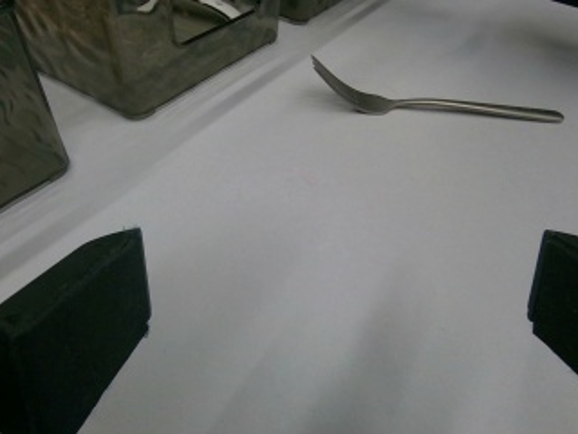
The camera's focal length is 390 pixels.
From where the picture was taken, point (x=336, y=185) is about 0.210 m away.
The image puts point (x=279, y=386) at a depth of 0.139 m.
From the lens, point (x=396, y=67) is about 0.305 m away.
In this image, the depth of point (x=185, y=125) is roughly 0.228 m.
